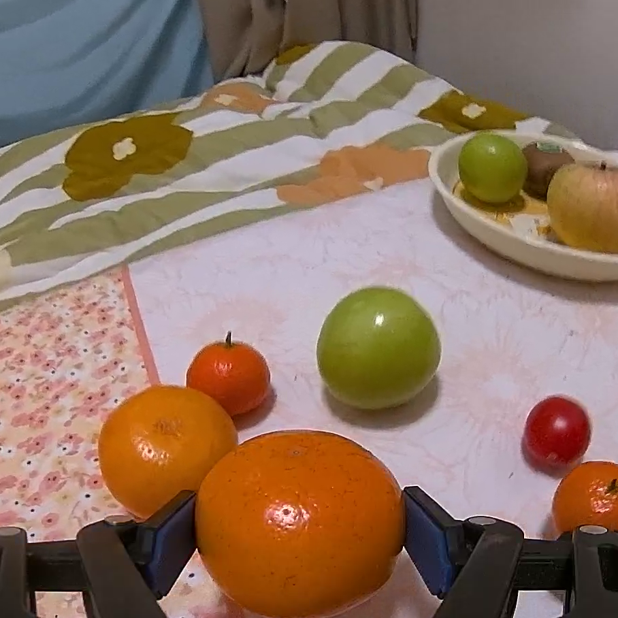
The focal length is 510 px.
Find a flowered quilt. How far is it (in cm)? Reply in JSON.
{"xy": [23, 238], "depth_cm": 70.4}
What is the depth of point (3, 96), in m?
1.055
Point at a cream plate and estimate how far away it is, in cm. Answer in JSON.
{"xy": [518, 235], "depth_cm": 27.0}
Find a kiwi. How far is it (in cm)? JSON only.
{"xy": [545, 158], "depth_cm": 32.9}
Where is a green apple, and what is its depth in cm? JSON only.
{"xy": [378, 346], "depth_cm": 21.0}
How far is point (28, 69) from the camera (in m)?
1.045
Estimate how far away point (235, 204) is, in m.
0.705
